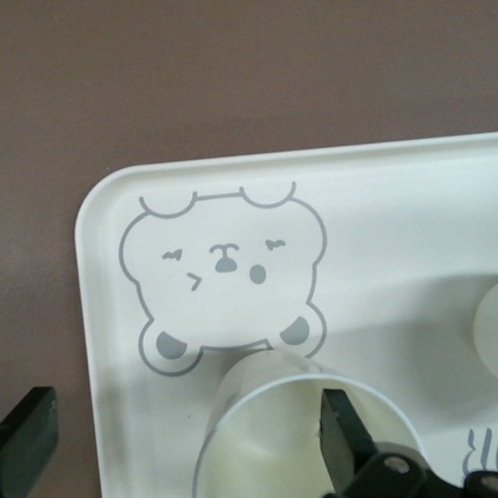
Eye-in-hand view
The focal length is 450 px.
The cream bear tray seen at (353, 258) is, relative to the gripper in this image, on the right.
If the robot picked up the cream bear tray seen at (353, 258), it would carry it to the cup seen at (261, 463) by moving it to the left in the frame.
Looking at the image, the cup seen at (261, 463) is positioned relative to the cream bear tray seen at (353, 258) in this vertical direction: down.
